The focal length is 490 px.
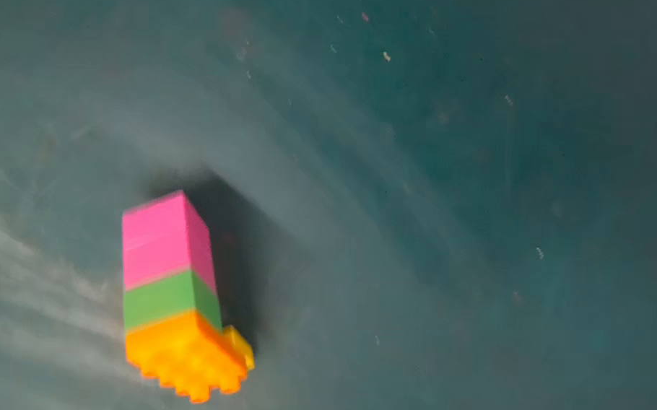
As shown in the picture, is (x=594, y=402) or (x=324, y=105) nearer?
(x=324, y=105)

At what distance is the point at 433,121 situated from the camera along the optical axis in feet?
0.85

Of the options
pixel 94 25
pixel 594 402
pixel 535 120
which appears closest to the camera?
pixel 94 25

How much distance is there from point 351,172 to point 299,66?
0.06m

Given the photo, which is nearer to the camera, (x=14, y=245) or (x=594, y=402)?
(x=14, y=245)

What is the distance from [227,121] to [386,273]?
0.11 meters

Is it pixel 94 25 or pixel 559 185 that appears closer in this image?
pixel 94 25

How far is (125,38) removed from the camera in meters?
0.24

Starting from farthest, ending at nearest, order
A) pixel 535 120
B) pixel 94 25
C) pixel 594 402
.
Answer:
pixel 594 402, pixel 535 120, pixel 94 25

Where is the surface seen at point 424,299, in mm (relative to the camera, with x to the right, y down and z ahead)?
(50, 49, 270)

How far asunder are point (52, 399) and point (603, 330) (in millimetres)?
313

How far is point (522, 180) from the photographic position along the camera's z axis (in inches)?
10.55

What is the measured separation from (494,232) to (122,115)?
202mm

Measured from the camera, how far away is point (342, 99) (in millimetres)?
253

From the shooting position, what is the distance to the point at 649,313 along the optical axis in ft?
0.94

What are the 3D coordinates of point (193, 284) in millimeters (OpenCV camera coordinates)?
(-59, 32, 202)

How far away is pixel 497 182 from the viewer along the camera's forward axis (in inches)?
10.50

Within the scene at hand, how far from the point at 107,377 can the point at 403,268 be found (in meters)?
0.18

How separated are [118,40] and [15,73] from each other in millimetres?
56

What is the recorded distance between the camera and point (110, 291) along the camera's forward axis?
0.25 m

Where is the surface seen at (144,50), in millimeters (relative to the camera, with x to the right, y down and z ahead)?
(-93, -71, 240)

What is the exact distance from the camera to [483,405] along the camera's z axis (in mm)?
282

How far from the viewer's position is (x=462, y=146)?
0.26 meters
